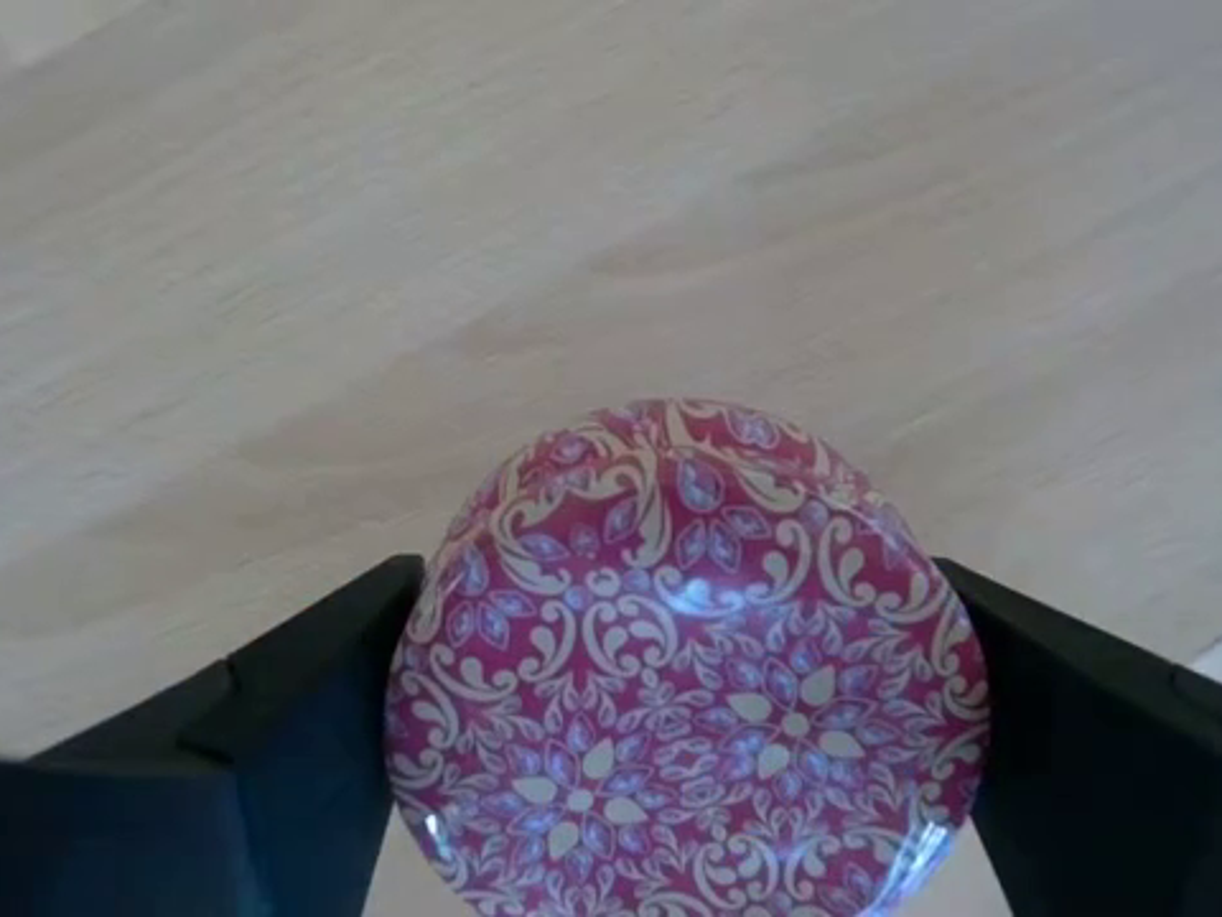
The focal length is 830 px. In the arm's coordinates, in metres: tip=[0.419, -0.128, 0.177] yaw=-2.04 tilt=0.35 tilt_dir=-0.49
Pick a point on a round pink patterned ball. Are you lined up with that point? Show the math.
Round pink patterned ball: pixel (681, 663)
Going straight down, the gripper lands at: (680, 595)
Error right in the picture ~ -0.003 m
Error up in the picture ~ 0.000 m
Picture right, in the arm's axes = (cos(yaw), sin(yaw)) = (cos(-2.04), sin(-2.04)) = (-0.452, -0.892)
Picture up, in the arm's axes = (-sin(yaw), cos(yaw)) = (0.892, -0.452)
Move = error right * picture right + error up * picture up = -0.003 * (-0.452, -0.892) + 0.000 * (0.892, -0.452) = (0.001, 0.003) m
Target = tip + move = (0.419, -0.128) + (0.001, 0.003) = (0.420, -0.125) m
Distance to move = sqrt(0.001**2 + 0.003**2) = 0.003 m
Lined up (within 0.02 m)? 0.003 < 0.02, so yes
